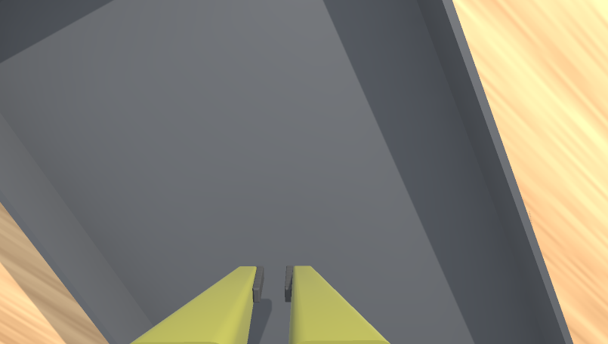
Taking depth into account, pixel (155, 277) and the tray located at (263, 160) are 66 millimetres apart.
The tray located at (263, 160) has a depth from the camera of 149 millimetres.
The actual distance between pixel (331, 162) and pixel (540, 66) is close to 83 millimetres.
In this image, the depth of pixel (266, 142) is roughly 147 millimetres.
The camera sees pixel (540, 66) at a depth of 145 millimetres.
